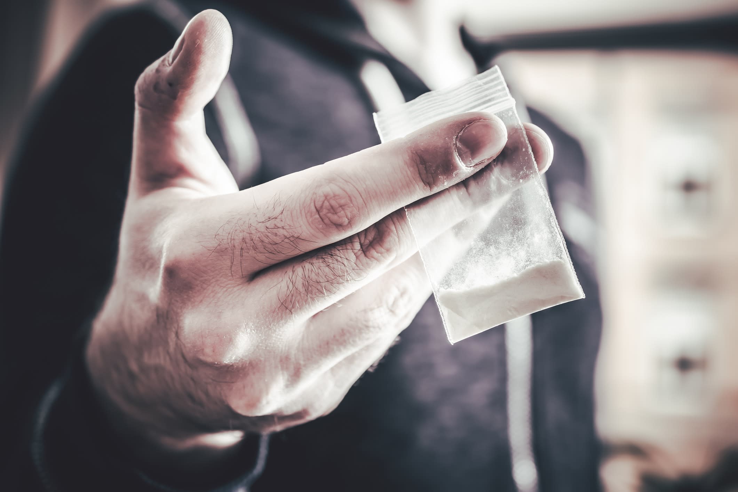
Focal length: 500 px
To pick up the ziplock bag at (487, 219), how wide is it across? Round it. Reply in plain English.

Maybe 4 cm.

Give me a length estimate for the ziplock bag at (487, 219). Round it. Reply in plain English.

Somewhere around 6 cm.

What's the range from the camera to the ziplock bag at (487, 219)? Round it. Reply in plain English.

About 13 cm from the camera.

